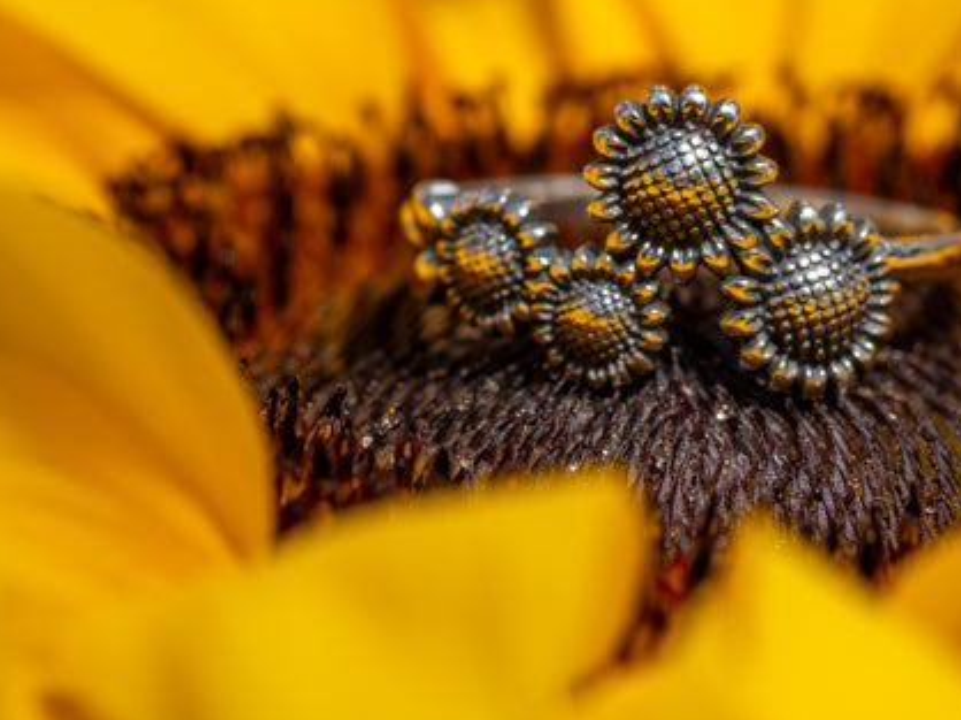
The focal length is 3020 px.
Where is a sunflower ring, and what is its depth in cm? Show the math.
Location: (679, 228)
Edges: (408, 233), (959, 265)
Span in the image = √((959 - 408)² + (265 - 233)²) = 552 px
Physical span ≈ 2.2 cm
Depth = focal length × physical span / span in the image = 3020 × 2.2 / 552 = 12.0 cm
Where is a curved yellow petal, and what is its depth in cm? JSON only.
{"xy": [378, 663], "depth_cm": 8.0}
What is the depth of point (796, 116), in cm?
14.1
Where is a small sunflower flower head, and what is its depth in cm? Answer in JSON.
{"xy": [681, 180], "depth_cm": 11.7}
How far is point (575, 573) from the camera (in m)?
0.080
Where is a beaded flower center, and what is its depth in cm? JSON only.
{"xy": [679, 187], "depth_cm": 11.7}
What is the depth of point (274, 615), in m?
0.080
